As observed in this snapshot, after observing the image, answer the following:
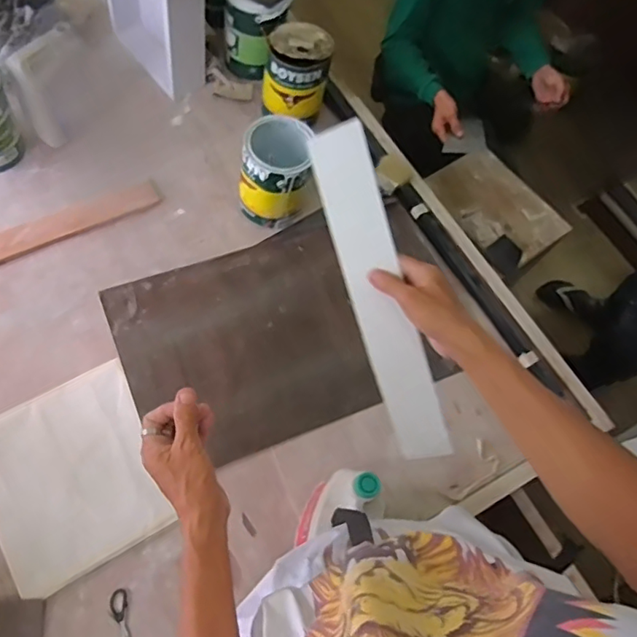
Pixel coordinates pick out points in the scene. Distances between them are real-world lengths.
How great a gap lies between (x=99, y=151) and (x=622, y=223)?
1.673 meters

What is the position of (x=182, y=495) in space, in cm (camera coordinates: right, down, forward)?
(-12.5, 16.2, 46.8)

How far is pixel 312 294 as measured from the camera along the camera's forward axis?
1258 millimetres

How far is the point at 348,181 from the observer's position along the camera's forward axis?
59.9 cm

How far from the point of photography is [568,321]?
1.758 m

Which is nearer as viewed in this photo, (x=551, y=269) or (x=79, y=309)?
(x=79, y=309)

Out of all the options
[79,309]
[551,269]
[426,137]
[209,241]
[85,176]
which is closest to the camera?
[79,309]

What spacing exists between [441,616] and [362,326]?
1.136 ft

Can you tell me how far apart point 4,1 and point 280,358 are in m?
1.199

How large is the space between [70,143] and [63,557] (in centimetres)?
99.8

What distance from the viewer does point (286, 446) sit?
3.541 feet

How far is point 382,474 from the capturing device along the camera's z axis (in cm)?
112.0

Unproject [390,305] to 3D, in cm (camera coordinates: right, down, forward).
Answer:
(7.8, -1.3, 61.3)

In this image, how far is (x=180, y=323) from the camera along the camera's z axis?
3.637 feet

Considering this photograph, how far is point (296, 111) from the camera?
1.380 meters

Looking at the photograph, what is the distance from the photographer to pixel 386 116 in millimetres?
1777

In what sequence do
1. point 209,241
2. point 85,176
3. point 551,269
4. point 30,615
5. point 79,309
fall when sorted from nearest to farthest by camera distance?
1. point 30,615
2. point 79,309
3. point 209,241
4. point 85,176
5. point 551,269

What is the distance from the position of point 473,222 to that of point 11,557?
128.9 centimetres

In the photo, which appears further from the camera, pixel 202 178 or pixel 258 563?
pixel 202 178

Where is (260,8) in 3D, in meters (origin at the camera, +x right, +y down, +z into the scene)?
(-0.149, -0.759, 1.340)

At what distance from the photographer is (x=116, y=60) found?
1.413 m

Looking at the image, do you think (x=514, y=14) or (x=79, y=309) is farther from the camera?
(x=514, y=14)

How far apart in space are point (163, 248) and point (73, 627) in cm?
78.1
